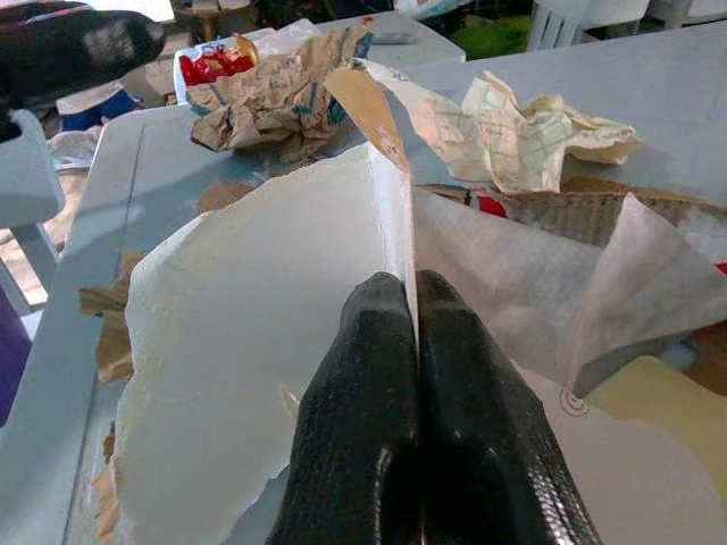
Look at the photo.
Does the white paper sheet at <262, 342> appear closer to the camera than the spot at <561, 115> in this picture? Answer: yep
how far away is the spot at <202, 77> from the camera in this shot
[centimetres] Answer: 105.4 centimetres
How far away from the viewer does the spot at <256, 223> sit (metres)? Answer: 0.129 metres
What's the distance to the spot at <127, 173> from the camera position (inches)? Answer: 11.3 inches
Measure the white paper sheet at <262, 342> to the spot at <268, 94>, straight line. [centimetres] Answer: 23.6 centimetres
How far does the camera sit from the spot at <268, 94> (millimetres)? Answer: 307 millimetres
